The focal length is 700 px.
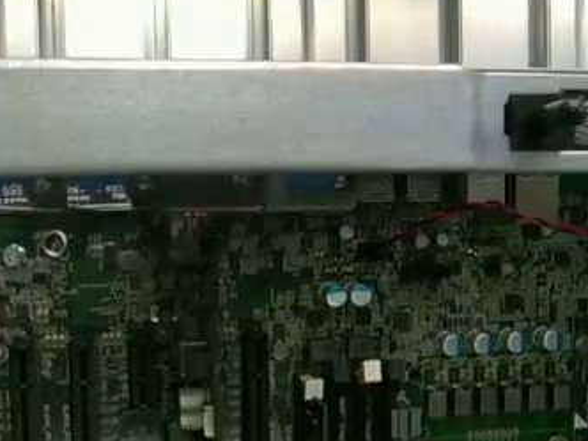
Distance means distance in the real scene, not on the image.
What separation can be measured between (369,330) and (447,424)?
5.0cm

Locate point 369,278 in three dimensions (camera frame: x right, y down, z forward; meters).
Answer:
(0.028, 0.022, 0.267)

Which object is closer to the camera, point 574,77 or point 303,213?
point 574,77

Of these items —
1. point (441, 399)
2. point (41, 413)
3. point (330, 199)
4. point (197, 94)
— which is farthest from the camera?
point (441, 399)

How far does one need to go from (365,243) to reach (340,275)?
0.050 ft

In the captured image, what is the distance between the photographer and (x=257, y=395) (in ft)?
0.834

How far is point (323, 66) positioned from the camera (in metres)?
0.108

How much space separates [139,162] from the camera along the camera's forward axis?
0.333 ft

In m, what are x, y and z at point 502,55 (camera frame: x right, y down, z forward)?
(0.086, -0.068, 0.300)

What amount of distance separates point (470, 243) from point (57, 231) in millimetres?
155

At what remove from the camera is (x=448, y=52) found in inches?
11.70

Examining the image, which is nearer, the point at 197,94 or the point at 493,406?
the point at 197,94

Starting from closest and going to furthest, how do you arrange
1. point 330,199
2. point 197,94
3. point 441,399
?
point 197,94, point 330,199, point 441,399

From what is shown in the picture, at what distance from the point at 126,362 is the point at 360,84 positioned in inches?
6.74

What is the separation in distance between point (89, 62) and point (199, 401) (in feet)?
0.572

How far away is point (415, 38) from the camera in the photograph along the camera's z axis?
292 mm

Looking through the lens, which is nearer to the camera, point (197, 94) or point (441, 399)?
point (197, 94)

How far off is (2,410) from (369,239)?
14.7 centimetres

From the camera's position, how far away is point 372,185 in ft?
0.824

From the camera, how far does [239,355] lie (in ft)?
0.836

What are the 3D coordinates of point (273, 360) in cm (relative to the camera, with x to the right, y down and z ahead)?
(-0.8, 5.2, 25.9)

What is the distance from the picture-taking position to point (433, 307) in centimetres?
27.2

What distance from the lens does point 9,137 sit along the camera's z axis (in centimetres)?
9.7
